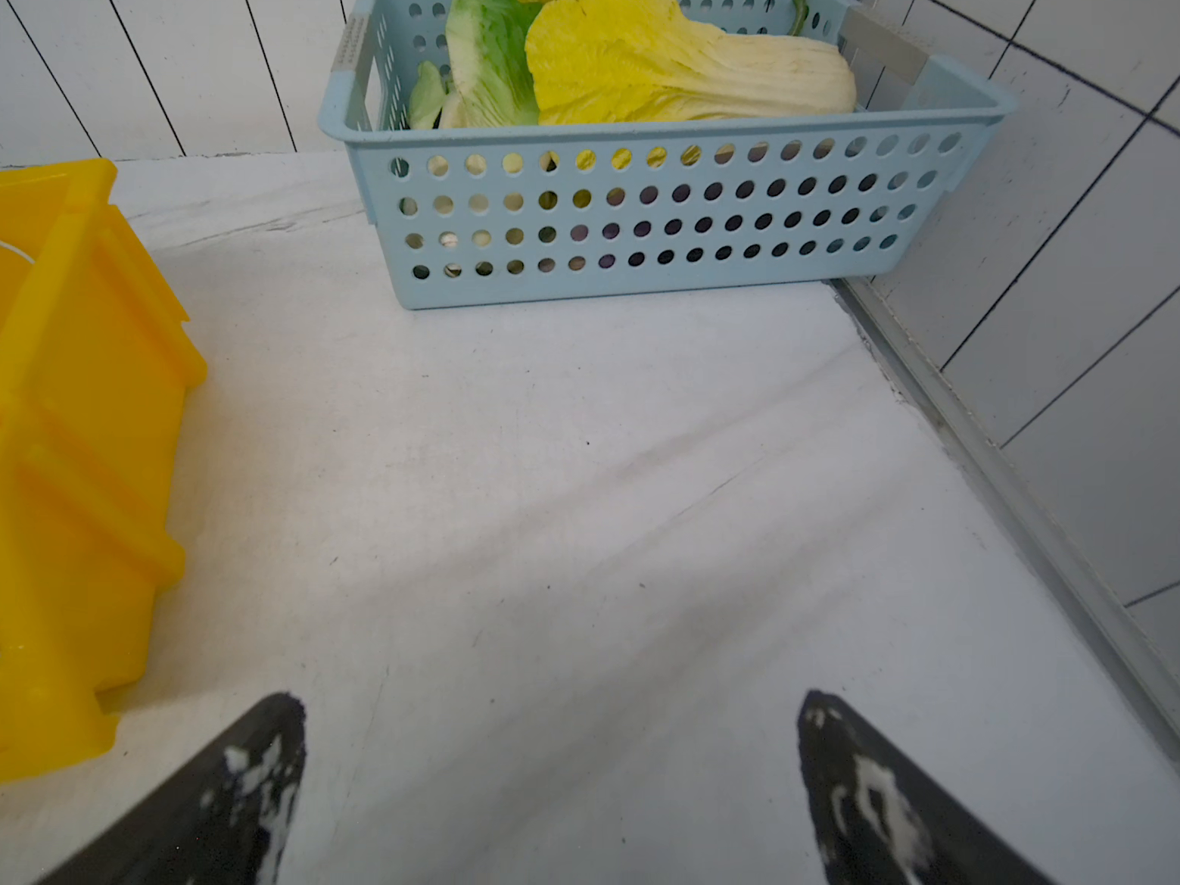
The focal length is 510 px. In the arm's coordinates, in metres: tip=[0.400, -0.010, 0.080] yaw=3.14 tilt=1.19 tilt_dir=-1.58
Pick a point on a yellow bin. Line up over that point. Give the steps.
Yellow bin: pixel (50, 501)
Where the gripper would land: (548, 784)
Gap right in the picture ≈ -0.125 m
Gap up in the picture ≈ 0.046 m
Picture right, in the arm's axes = (cos(yaw), sin(yaw)) = (cos(3.14), sin(3.14)) = (-1.000, 0.002)
Picture up, in the arm's axes = (-sin(yaw), cos(yaw)) = (-0.002, -1.000)
Move = gap right * picture right + gap up * picture up = -0.125 * (-1.000, 0.002) + 0.046 * (-0.002, -1.000) = (0.125, -0.046) m
Target = tip + move = (0.400, -0.010) + (0.125, -0.046) = (0.525, -0.056) m
Length of the move = sqrt(0.125^2 + (-0.046)^2) = 0.133 m
Lined up before moving (within 0.02 m)? 0.133 >= 0.02, so no
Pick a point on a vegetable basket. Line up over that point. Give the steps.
Vegetable basket: pixel (544, 211)
Where the gripper would land: (548, 784)
Gap right in the picture ≈ -0.005 m
Gap up in the picture ≈ 0.188 m
Picture right, in the arm's axes = (cos(yaw), sin(yaw)) = (cos(3.14), sin(3.14)) = (-1.000, 0.002)
Picture up, in the arm's axes = (-sin(yaw), cos(yaw)) = (-0.002, -1.000)
Move = gap right * picture right + gap up * picture up = -0.005 * (-1.000, 0.002) + 0.188 * (-0.002, -1.000) = (0.005, -0.188) m
Target = tip + move = (0.400, -0.010) + (0.005, -0.188) = (0.405, -0.198) m
Length of the move = sqrt(0.005^2 + (-0.188)^2) = 0.188 m
Lined up before moving (within 0.02 m)? 0.188 >= 0.02, so no
